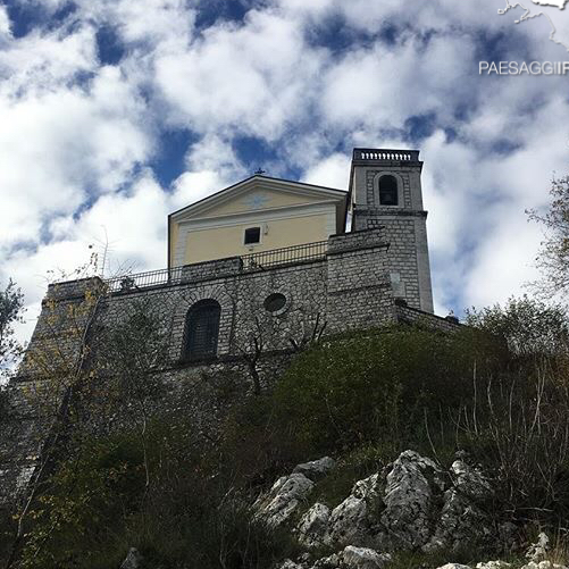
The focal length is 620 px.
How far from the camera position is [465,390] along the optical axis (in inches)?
456

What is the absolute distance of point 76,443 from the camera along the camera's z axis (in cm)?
1237

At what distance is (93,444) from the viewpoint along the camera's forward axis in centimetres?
1164

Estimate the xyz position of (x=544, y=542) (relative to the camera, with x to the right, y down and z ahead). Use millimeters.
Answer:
(2626, 2608, 6286)

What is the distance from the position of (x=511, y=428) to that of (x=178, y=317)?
12.5 metres

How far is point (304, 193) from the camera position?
25404mm

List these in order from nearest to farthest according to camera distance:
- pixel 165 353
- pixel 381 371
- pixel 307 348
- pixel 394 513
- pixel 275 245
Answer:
pixel 394 513
pixel 381 371
pixel 307 348
pixel 165 353
pixel 275 245

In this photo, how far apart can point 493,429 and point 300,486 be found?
280 centimetres

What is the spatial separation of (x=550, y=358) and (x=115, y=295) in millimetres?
13263

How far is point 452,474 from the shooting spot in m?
7.85

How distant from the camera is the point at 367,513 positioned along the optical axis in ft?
24.4

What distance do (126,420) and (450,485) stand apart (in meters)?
9.03

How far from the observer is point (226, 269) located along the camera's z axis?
19.6 metres

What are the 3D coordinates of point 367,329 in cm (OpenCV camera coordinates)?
(208, 115, 1568)

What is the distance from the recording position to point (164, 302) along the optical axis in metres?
19.3

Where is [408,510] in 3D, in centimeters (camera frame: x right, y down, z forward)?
(146, 268, 730)

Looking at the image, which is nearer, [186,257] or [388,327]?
[388,327]

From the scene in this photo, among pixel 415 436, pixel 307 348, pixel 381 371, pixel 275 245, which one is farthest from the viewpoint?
pixel 275 245

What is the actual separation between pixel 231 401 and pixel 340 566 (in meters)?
9.25

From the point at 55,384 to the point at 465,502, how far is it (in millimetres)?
7493

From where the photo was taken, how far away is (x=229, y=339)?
1772 centimetres

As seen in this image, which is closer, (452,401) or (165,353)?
(452,401)
